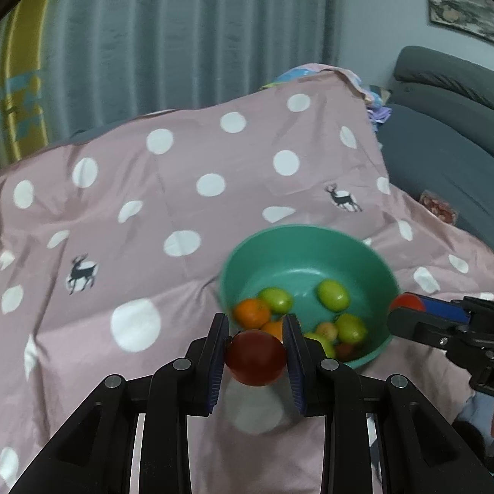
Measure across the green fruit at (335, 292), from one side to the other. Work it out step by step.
Actual size ≈ 3.5 cm
Opposite edges: (323, 305), (343, 286)
Size in the image = √((343 − 323)² + (305 − 286)²) = 28 px
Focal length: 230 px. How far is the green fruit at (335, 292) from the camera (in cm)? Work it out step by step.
Depth = focal length × actual size ÷ size in the image = 230 × 3.5 ÷ 28 = 28.8 cm
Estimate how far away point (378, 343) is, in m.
0.207
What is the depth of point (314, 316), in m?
0.295
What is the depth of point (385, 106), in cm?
65.4
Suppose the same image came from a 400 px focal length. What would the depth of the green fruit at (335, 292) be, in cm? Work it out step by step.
Depth = focal length × actual size ÷ size in the image = 400 × 3.5 ÷ 28 = 50.0 cm
